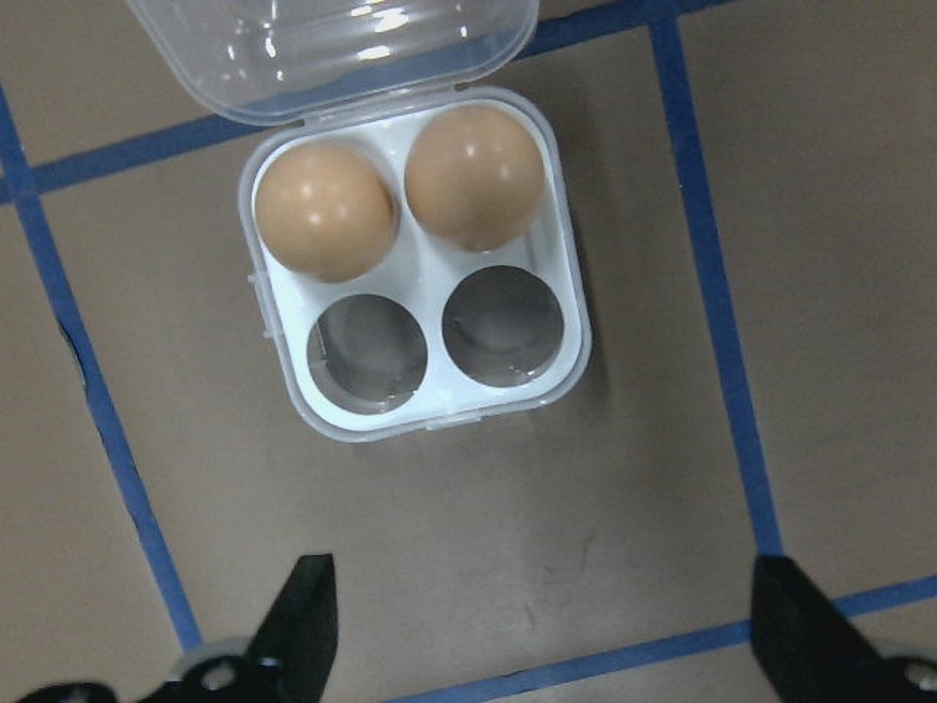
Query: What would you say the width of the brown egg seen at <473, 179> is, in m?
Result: Approximately 0.04 m.
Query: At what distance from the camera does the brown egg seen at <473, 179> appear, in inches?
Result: Around 7 in.
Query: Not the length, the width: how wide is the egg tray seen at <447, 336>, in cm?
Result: About 10 cm.
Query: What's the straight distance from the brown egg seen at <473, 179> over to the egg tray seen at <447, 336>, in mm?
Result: Estimated: 61 mm.
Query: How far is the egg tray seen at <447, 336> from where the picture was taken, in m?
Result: 0.23 m or so.
